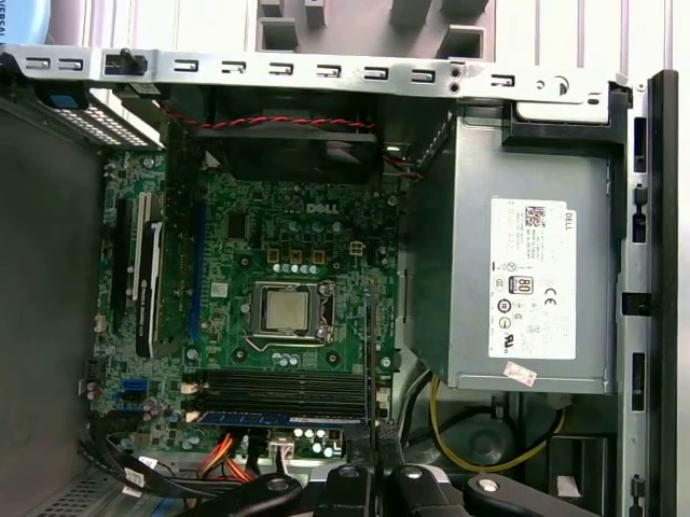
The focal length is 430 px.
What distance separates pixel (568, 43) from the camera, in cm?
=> 37.8 cm
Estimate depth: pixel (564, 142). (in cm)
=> 20.5 cm
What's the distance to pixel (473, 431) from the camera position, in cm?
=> 35.3 cm
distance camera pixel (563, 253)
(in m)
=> 0.209 m
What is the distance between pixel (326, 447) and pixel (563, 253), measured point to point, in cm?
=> 23.0 cm
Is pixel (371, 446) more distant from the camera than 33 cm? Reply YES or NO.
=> NO
